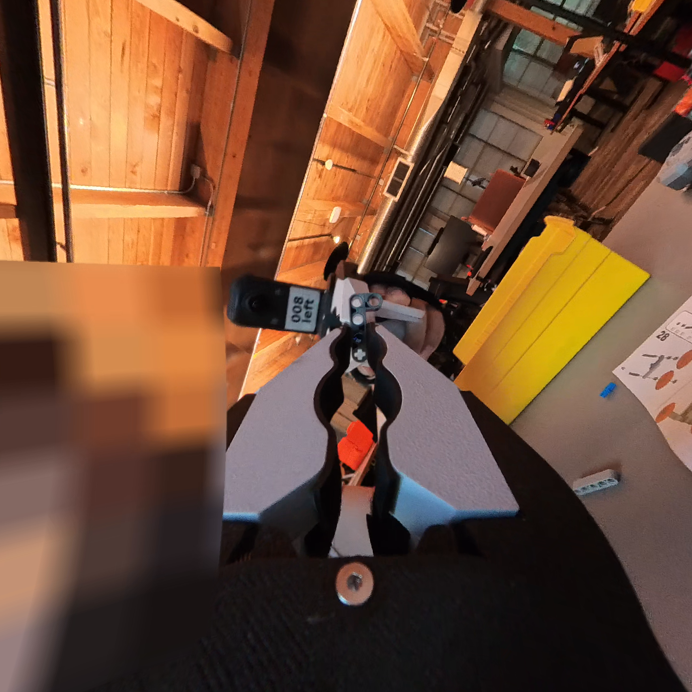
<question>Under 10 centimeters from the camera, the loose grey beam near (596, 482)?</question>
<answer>no</answer>
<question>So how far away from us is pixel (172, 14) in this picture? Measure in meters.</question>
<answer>2.154 meters</answer>
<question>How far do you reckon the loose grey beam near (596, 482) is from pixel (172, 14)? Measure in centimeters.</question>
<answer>314.3 centimeters</answer>
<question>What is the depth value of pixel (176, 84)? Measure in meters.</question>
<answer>2.673 meters</answer>
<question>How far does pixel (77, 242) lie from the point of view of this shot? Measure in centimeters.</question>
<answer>258.6 centimeters</answer>
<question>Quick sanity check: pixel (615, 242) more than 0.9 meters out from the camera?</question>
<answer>no</answer>
